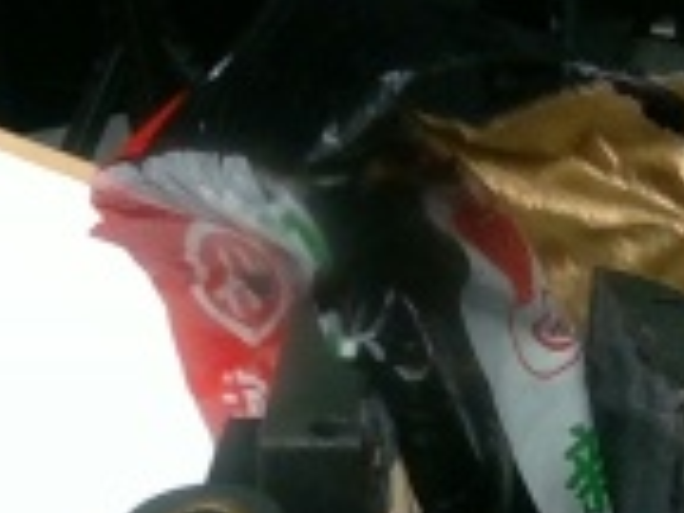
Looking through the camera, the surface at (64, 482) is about 37 centimeters away.
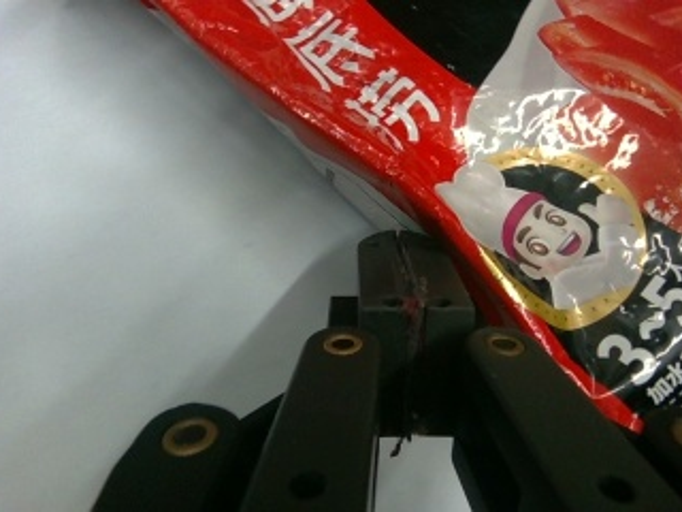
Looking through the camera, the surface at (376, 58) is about 10 centimeters away.
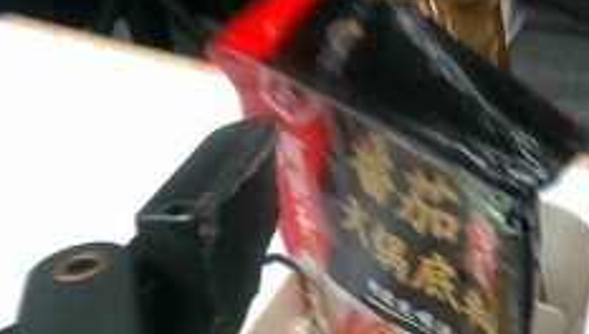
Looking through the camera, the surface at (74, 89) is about 55 centimeters away.
